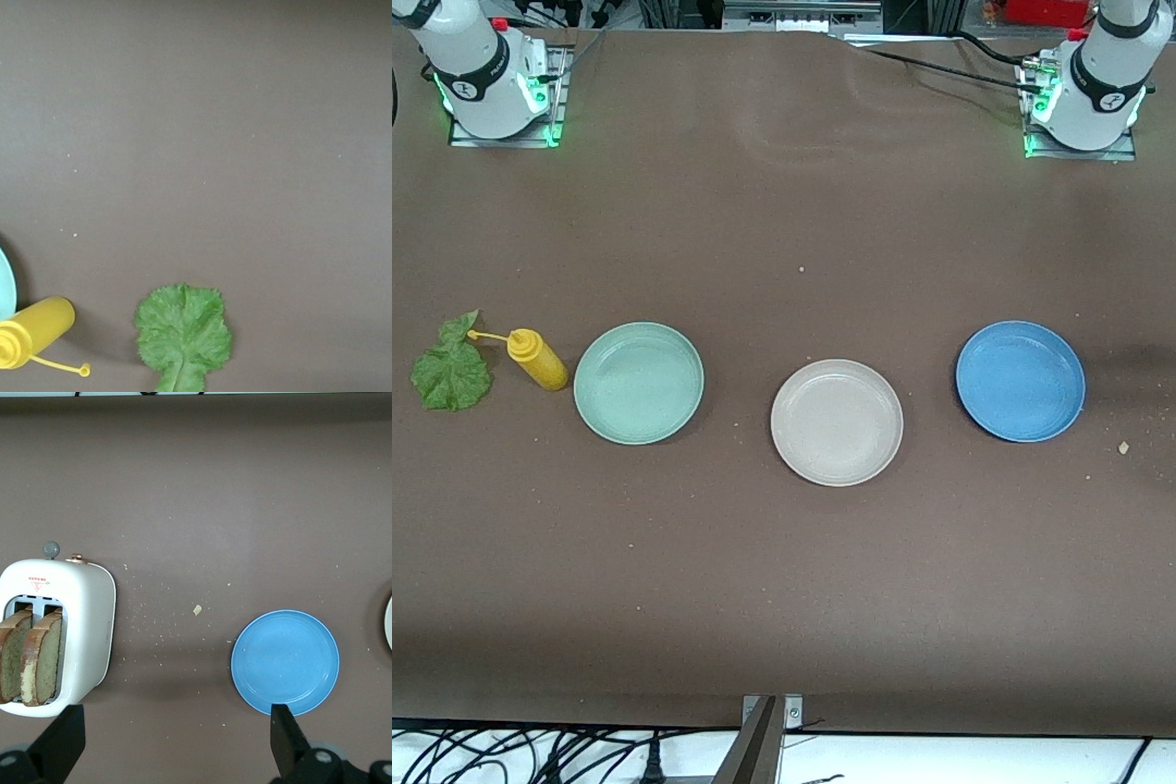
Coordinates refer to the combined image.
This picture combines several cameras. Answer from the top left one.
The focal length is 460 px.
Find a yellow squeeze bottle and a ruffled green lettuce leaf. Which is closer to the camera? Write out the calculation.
Yellow squeeze bottle: pixel (29, 331), depth ≈ 44.4 cm
Ruffled green lettuce leaf: pixel (182, 339), depth ≈ 55.7 cm
Depths: 44.4 < 55.7
Closer: yellow squeeze bottle
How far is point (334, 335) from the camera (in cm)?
55.9
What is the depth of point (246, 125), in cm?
53.4
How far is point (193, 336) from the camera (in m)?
0.555
